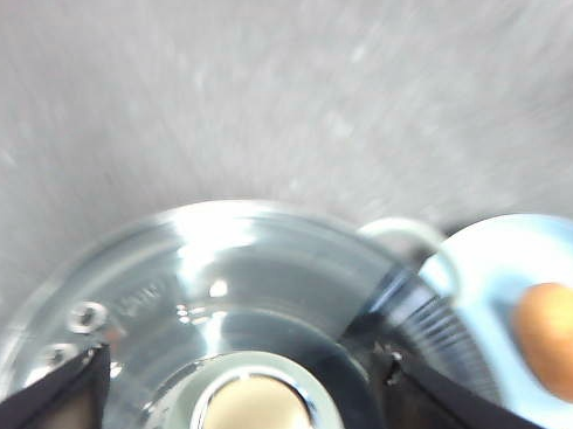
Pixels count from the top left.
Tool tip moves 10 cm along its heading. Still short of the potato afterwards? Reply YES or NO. YES
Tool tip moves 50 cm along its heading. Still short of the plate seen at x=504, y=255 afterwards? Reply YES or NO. NO
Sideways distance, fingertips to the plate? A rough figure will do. Right: 21 cm
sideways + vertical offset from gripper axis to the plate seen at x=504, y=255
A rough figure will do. Right: 21 cm / down: 8 cm
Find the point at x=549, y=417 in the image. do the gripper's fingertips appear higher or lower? Higher
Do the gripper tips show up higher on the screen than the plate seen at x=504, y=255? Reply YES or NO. NO
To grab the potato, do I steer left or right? Right
